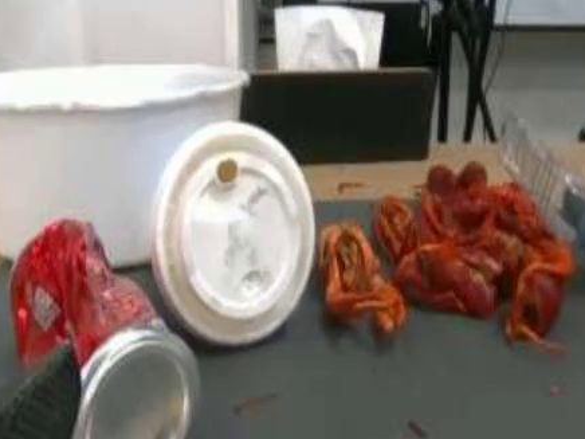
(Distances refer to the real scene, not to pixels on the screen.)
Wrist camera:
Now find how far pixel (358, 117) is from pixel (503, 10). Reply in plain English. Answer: The distance of pixel (503, 10) from pixel (358, 117) is about 202.8 cm.
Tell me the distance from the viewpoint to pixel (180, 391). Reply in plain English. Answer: The camera depth at pixel (180, 391) is 25.1 cm.
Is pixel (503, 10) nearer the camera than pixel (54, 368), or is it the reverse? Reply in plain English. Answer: Comparing pixel (503, 10) with pixel (54, 368), the nearer to the camera is pixel (54, 368).
